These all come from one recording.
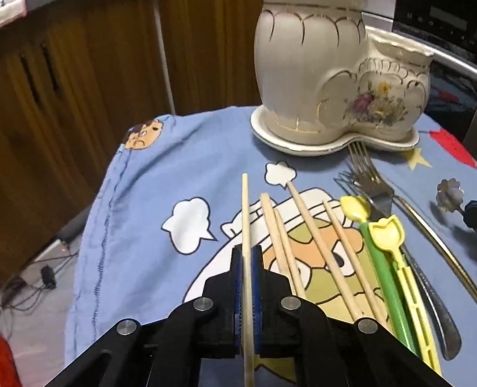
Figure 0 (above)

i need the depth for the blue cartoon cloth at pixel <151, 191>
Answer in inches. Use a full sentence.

The picture puts the blue cartoon cloth at pixel <151, 191> at a depth of 7.7in.

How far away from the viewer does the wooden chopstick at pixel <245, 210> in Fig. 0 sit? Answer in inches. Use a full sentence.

The picture puts the wooden chopstick at pixel <245, 210> in Fig. 0 at a depth of 6.4in.

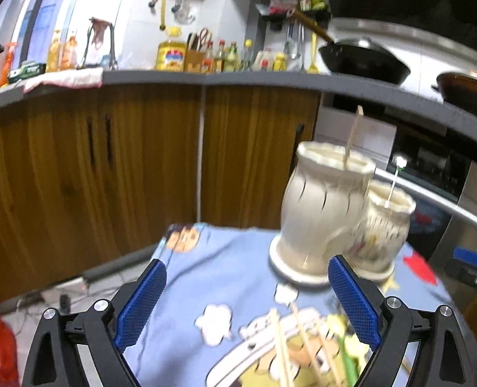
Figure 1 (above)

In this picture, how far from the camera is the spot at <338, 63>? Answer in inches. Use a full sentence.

Relative to the camera, the spot at <338, 63> sits at a depth of 22.2in.

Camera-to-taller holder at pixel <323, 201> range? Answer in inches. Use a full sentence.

The distance between the lens and the taller holder at pixel <323, 201> is 7.1in.

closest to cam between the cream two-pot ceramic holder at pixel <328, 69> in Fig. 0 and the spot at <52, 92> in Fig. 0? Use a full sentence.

Of the two, the cream two-pot ceramic holder at pixel <328, 69> in Fig. 0 and the spot at <52, 92> in Fig. 0, the one nearest the camera is the cream two-pot ceramic holder at pixel <328, 69> in Fig. 0.

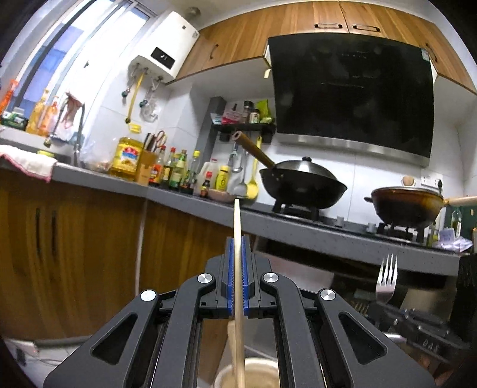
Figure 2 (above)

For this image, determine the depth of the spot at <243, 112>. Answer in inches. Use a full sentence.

In camera coordinates, the spot at <243, 112> has a depth of 41.7in.

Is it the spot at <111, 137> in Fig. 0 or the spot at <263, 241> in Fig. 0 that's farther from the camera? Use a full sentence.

Given the spot at <111, 137> in Fig. 0 and the spot at <263, 241> in Fig. 0, the farther one from the lens is the spot at <111, 137> in Fig. 0.

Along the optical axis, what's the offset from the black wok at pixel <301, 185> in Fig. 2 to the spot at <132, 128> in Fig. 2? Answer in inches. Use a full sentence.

How much farther the spot at <132, 128> in Fig. 2 is than the black wok at pixel <301, 185> in Fig. 2 from the camera: 13.2in.

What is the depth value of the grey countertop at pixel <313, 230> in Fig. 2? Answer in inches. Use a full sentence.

The distance from the camera to the grey countertop at pixel <313, 230> in Fig. 2 is 13.2in.

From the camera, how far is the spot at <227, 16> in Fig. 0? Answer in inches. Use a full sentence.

Measured from the camera, the spot at <227, 16> in Fig. 0 is 19.2in away.

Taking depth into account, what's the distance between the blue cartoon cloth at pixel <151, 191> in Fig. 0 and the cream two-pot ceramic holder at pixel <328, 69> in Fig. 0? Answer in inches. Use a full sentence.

The direct distance between the blue cartoon cloth at pixel <151, 191> in Fig. 0 and the cream two-pot ceramic holder at pixel <328, 69> in Fig. 0 works out to 6.4in.

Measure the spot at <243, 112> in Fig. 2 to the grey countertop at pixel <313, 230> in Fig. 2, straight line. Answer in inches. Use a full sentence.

As the crow flies, the spot at <243, 112> in Fig. 2 to the grey countertop at pixel <313, 230> in Fig. 2 is 36.9in.

